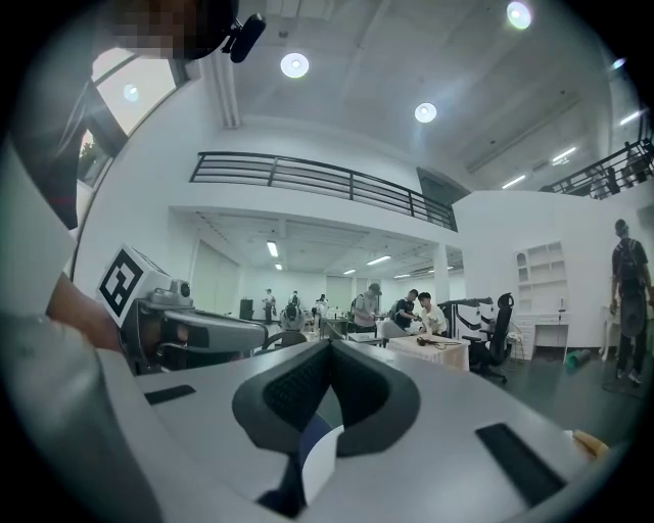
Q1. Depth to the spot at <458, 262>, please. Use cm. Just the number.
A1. 556.7

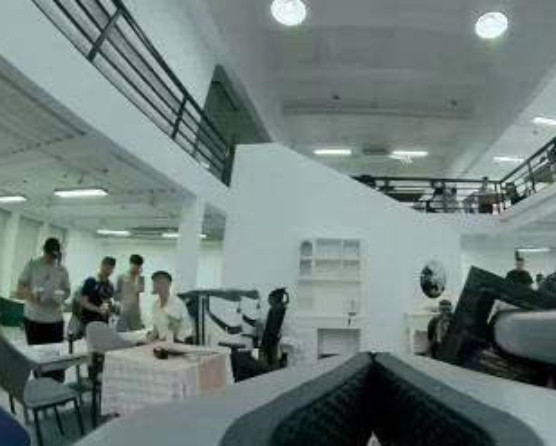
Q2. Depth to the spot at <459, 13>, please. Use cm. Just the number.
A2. 361.1

